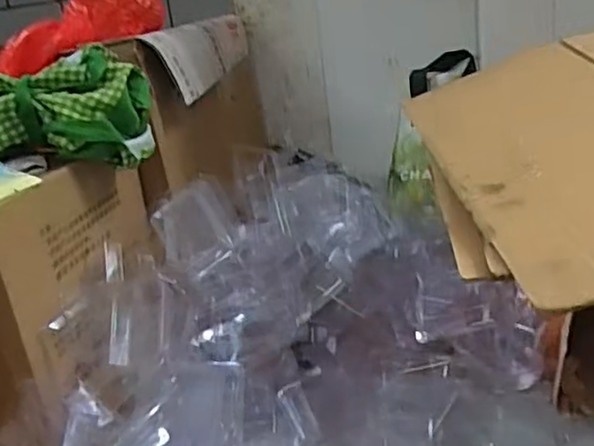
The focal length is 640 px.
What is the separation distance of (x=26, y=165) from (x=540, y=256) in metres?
0.48

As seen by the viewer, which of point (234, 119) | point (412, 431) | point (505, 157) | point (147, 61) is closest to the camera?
point (505, 157)

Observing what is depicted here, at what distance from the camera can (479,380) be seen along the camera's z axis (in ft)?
2.10

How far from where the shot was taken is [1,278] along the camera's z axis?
1.728 ft

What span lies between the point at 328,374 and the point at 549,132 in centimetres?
30.8

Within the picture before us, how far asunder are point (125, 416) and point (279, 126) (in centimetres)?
66.1

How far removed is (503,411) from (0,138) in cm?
55.7

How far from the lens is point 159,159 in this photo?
0.78m

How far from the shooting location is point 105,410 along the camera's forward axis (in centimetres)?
52.0

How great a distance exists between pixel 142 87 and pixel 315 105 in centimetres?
45.4

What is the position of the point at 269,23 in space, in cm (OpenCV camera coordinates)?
(-4.4, -32.3, 104.2)

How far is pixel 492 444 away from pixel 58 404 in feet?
1.29

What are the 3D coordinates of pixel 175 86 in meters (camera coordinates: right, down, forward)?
(-0.145, -0.164, 0.769)

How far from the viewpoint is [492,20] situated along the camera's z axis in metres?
0.87

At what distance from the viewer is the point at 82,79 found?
0.64 meters

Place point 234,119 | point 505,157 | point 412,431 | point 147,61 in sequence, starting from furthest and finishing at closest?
point 234,119, point 147,61, point 412,431, point 505,157

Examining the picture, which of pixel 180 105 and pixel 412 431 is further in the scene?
pixel 180 105

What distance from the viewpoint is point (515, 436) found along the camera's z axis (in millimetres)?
586

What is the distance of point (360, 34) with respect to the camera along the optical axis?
1002 mm

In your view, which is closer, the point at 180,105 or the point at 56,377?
the point at 56,377

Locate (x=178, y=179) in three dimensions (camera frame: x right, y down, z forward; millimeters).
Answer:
(-146, -54, 790)

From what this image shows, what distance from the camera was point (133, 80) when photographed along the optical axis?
0.64m

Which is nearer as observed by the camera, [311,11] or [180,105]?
[180,105]
